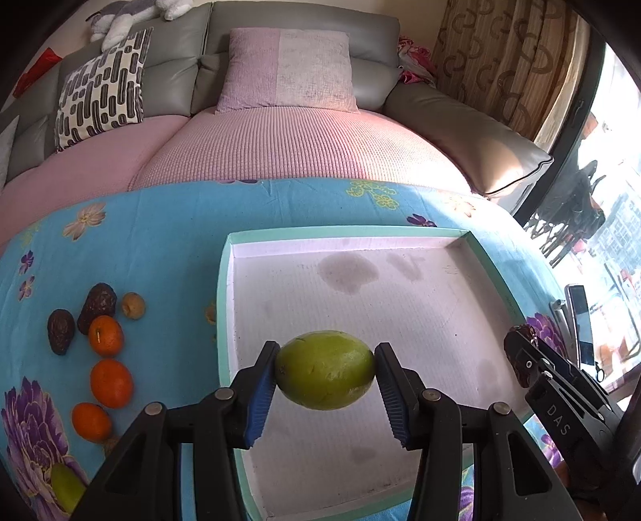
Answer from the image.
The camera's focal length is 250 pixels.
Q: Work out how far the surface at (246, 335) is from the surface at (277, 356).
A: 9.3 cm
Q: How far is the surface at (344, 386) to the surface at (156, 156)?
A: 52.5 cm
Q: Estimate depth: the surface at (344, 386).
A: 9.3 cm
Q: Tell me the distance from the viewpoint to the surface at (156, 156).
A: 35.9 cm
